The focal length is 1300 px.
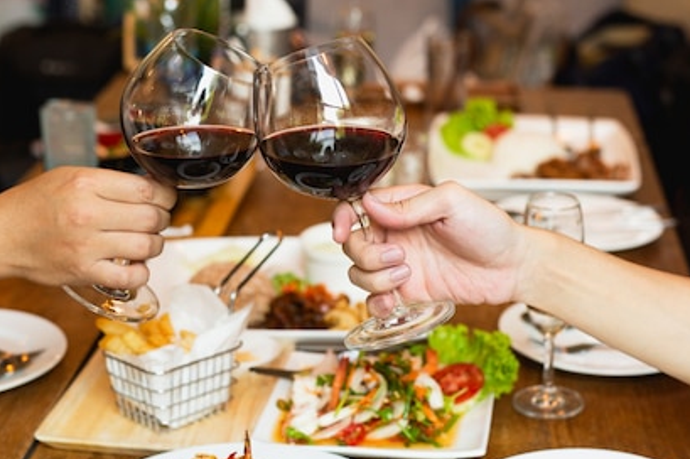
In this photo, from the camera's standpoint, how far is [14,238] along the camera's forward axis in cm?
143

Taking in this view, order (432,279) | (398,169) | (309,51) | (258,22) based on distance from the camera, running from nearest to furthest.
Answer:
(309,51) < (432,279) < (398,169) < (258,22)

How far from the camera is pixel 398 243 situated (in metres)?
1.53

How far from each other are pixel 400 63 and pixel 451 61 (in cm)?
86

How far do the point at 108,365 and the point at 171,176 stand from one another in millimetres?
330

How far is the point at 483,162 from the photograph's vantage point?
267cm

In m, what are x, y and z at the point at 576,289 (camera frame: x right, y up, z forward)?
(0.26, -0.07, 1.45)

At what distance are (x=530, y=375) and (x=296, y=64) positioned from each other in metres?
0.62

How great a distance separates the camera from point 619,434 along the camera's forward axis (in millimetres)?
1550

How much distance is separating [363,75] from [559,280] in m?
0.35

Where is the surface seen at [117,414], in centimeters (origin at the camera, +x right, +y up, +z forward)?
(-28, -22, 157)

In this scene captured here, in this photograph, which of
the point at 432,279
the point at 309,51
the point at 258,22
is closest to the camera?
the point at 309,51

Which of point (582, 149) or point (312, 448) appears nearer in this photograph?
point (312, 448)

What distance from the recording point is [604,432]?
1.55 metres

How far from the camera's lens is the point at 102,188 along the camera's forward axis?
53.4 inches

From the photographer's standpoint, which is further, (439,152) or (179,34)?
(439,152)

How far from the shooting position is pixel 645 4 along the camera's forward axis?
4883mm

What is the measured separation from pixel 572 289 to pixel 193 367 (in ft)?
1.48

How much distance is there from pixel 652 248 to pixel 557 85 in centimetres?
240

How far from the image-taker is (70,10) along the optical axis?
4.98 meters

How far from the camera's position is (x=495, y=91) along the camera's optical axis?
3.25 m

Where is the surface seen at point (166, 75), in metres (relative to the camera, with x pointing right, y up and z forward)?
(-0.18, 0.15, 1.30)

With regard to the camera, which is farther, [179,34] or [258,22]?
[258,22]
